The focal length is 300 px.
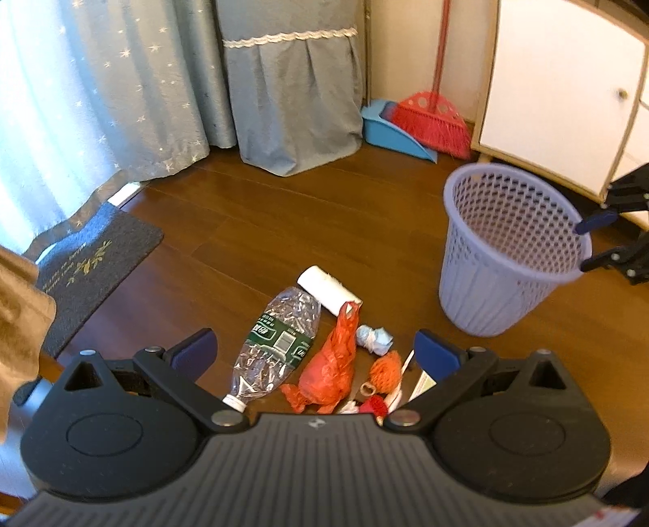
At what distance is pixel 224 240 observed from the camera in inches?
26.10

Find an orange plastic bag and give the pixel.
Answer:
(333, 365)

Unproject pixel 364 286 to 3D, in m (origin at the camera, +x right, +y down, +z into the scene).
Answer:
(0.080, 0.044, 0.570)

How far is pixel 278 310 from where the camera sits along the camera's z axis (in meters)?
0.504

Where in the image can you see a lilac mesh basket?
[487, 292]

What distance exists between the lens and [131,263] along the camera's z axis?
0.601m

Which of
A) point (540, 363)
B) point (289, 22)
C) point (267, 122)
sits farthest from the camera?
point (267, 122)

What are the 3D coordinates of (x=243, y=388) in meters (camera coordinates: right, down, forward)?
(-0.118, 0.191, 0.430)

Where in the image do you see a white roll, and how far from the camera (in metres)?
(329, 294), 0.525 metres

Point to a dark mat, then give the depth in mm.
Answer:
(93,264), 601 mm

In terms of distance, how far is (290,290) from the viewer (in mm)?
511

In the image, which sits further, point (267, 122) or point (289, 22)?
point (267, 122)

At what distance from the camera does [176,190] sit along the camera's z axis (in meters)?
0.805

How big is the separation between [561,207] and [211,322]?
0.639 m

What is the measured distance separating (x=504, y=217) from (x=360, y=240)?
30.2 centimetres

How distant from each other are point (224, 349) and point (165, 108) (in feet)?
1.982

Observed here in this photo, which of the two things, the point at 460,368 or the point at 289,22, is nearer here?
the point at 460,368

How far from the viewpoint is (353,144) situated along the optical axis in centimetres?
87.3

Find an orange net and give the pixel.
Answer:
(387,371)

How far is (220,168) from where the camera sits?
2.860ft

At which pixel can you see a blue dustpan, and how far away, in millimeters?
(390, 130), 843 millimeters

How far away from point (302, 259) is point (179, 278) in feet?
0.857

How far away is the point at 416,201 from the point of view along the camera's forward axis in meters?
0.733
